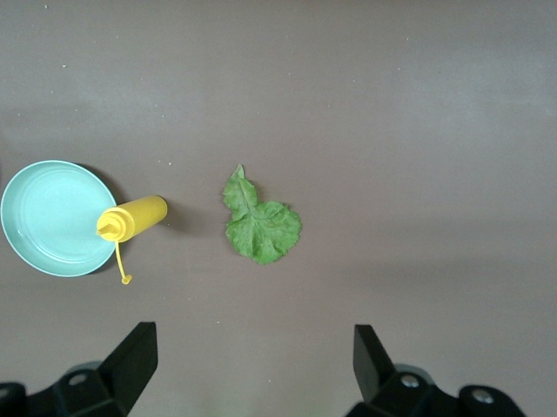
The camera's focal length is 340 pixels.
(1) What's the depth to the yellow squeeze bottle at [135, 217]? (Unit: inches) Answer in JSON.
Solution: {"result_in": 17.5}
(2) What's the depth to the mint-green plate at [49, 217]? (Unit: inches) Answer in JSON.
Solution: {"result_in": 22.6}
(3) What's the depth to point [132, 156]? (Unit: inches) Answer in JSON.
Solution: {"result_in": 22.0}
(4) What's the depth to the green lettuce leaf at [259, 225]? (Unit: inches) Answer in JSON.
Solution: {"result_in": 22.3}
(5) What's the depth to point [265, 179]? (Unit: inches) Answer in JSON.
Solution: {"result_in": 22.2}
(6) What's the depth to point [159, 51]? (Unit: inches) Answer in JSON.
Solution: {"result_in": 20.8}
